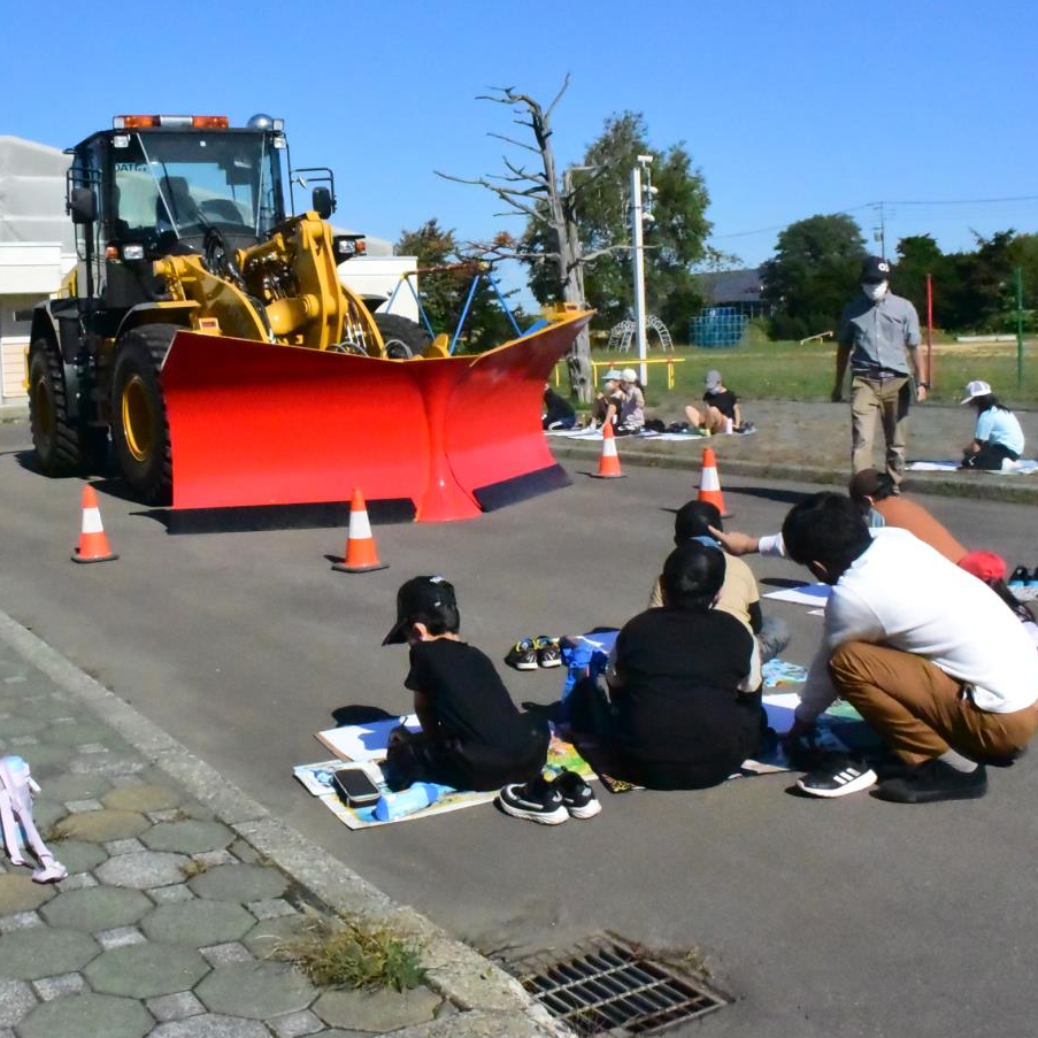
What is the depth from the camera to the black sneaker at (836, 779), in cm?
519.5
